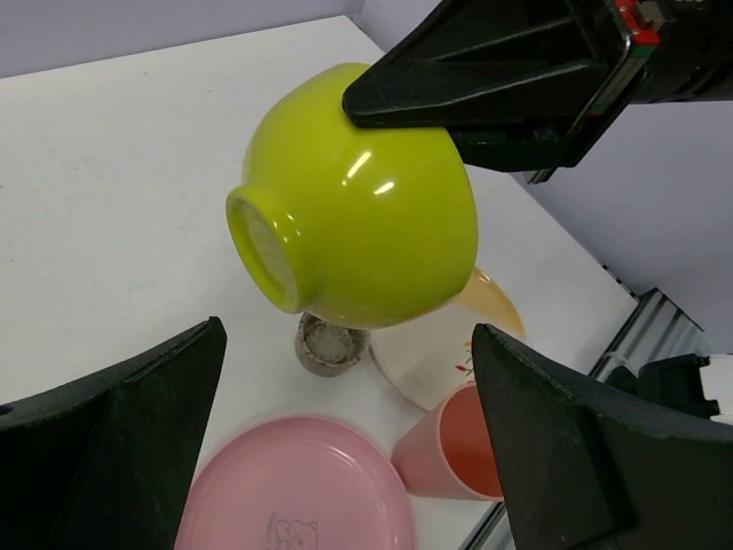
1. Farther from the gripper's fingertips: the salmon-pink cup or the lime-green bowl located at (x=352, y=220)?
The salmon-pink cup.
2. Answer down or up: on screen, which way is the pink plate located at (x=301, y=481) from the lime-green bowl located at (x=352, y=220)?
Down.
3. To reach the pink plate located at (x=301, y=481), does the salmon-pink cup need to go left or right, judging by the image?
Left.
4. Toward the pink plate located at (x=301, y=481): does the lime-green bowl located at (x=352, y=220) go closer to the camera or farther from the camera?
Farther.
